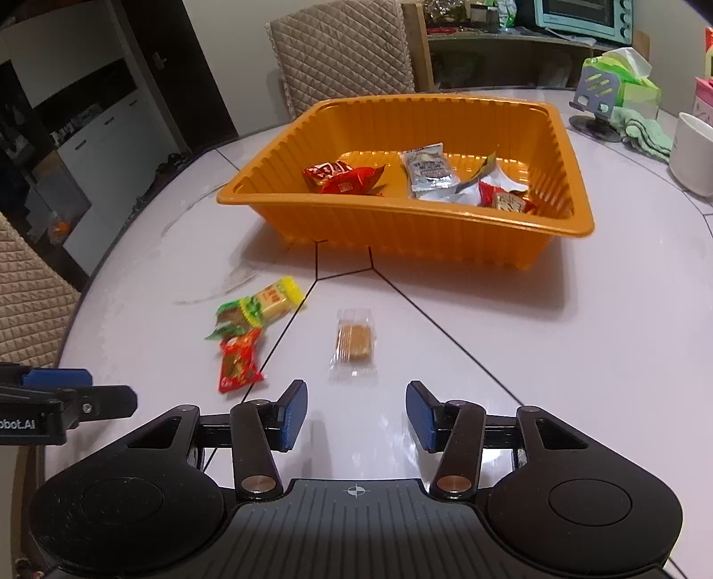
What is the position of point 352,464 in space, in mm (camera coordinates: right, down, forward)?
(-3, 89, 173)

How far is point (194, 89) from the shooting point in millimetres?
2201

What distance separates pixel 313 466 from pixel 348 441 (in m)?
0.03

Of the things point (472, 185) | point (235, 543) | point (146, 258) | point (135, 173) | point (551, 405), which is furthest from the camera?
point (135, 173)

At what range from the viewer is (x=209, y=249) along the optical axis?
325mm

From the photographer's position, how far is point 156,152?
2.30 m

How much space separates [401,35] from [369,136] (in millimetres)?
802

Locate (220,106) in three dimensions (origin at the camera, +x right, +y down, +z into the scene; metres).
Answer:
(-1.202, -1.765, 2.354)

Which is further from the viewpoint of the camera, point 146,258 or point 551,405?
point 146,258

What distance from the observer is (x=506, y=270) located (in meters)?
0.23

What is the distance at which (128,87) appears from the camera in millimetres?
1849

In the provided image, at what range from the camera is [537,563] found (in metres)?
0.03

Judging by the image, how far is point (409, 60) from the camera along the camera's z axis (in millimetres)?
854

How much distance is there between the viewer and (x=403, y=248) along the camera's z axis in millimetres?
254

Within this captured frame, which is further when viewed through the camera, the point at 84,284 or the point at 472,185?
the point at 84,284

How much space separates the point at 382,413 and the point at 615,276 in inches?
8.19

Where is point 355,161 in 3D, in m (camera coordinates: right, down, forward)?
(-0.002, -0.172, 0.363)

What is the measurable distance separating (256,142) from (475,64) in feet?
3.64

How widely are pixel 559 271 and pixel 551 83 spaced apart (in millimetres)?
1190

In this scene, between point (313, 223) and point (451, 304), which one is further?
point (313, 223)

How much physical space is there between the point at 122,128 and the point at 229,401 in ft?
9.25

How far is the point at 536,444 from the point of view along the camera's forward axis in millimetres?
66

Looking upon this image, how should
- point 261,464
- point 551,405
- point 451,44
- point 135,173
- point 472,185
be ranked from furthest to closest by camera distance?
point 135,173
point 451,44
point 472,185
point 551,405
point 261,464
